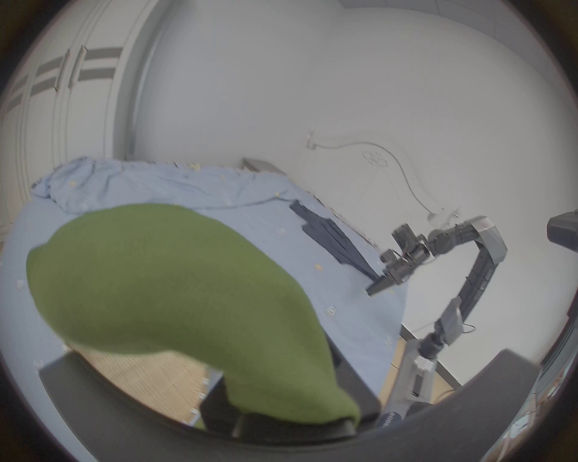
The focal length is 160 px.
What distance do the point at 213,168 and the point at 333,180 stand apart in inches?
37.50

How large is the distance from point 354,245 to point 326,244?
0.836 ft

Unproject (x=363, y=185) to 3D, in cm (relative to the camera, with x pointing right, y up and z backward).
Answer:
(58.1, 35.6, -111.7)

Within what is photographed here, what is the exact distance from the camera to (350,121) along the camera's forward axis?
1093 mm

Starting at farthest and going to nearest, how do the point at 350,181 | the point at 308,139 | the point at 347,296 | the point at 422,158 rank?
the point at 308,139, the point at 350,181, the point at 422,158, the point at 347,296

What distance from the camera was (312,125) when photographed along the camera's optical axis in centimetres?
135.6

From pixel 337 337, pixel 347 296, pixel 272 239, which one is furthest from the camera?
pixel 272 239

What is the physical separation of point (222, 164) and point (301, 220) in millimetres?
1219

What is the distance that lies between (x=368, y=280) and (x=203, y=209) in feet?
2.728

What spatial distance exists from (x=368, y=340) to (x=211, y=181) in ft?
3.138

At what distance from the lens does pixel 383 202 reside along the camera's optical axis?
3.386 feet

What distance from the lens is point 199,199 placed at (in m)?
0.624

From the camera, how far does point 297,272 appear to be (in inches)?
21.90

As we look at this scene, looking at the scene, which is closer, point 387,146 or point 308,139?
point 387,146

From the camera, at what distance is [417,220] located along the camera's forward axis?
87.7 cm

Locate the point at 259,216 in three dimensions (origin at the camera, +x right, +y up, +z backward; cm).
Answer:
(-14.7, 7.4, -75.8)

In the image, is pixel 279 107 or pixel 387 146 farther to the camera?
pixel 279 107

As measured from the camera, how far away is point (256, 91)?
1.199 metres

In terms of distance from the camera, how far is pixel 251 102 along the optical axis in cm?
126.1

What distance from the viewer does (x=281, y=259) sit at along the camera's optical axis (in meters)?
0.579

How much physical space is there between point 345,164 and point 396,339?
48.42 inches

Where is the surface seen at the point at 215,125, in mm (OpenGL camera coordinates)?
(-710, 1019, -1230)

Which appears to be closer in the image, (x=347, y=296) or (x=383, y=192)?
(x=347, y=296)
